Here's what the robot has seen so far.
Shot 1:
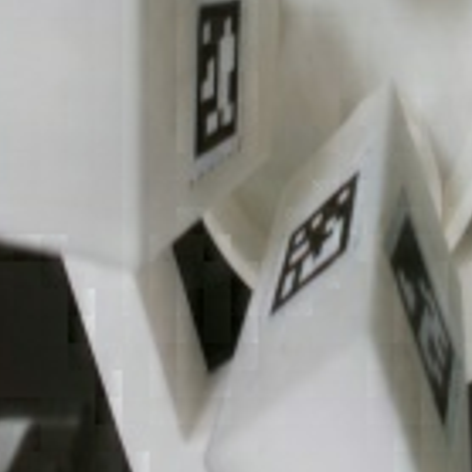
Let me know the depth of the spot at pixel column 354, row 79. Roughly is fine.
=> 171 mm
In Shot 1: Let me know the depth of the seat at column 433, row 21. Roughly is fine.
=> 158 mm
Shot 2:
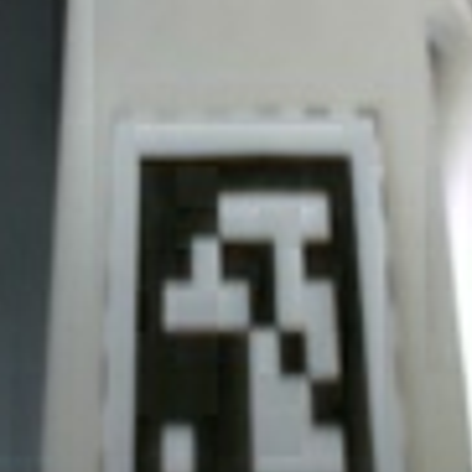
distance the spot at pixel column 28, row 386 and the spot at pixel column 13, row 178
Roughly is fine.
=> 33 mm
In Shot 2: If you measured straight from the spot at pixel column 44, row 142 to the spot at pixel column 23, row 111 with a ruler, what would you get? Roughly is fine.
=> 7 mm
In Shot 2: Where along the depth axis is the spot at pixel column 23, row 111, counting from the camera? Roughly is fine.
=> 219 mm
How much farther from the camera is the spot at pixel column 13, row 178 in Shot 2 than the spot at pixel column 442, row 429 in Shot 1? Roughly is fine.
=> 126 mm
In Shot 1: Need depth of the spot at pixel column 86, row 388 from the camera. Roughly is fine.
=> 225 mm
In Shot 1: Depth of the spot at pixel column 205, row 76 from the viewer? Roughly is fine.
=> 121 mm
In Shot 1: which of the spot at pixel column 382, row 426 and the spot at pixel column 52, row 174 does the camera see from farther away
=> The spot at pixel column 52, row 174
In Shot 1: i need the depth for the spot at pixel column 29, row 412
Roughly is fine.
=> 233 mm
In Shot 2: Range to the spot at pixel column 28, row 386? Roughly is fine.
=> 228 mm
